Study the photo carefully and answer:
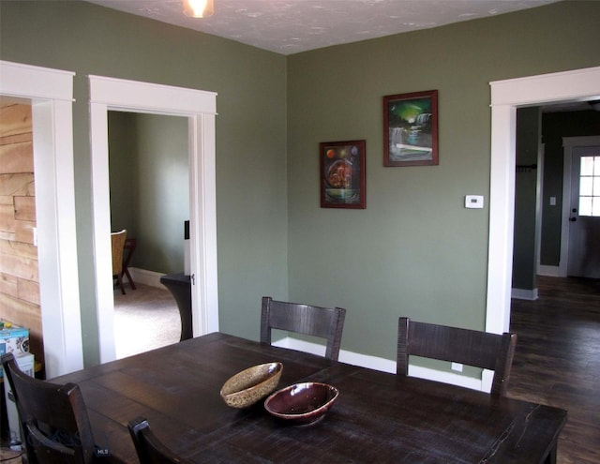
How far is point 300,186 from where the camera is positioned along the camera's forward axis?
14.0 feet

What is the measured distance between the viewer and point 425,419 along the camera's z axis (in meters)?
1.56

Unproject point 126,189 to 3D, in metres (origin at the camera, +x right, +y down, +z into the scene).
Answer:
(-2.51, -0.61, 7.38)

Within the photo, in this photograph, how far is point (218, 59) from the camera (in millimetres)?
3686

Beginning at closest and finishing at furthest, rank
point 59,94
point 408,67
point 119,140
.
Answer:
point 59,94 < point 408,67 < point 119,140

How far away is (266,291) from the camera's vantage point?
13.8 ft

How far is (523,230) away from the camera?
6457mm

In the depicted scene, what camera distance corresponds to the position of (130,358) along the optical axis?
7.06ft

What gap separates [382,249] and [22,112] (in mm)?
2598

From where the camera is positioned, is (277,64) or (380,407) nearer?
(380,407)

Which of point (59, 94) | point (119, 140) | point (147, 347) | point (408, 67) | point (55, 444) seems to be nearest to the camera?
point (55, 444)

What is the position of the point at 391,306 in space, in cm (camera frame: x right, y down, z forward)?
(68, 55, 383)

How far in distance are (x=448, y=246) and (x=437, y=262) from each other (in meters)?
0.14

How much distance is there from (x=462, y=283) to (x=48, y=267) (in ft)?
8.63

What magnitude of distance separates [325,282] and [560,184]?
5201mm

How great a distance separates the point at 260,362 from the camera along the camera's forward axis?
207 cm

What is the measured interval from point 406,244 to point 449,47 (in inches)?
54.3

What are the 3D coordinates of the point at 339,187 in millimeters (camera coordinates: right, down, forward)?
(313, -354, 4023)

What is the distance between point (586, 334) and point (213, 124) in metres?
4.05

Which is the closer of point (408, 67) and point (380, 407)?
point (380, 407)

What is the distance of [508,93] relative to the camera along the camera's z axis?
322cm

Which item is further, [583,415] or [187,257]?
[187,257]

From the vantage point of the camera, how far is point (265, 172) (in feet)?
13.5
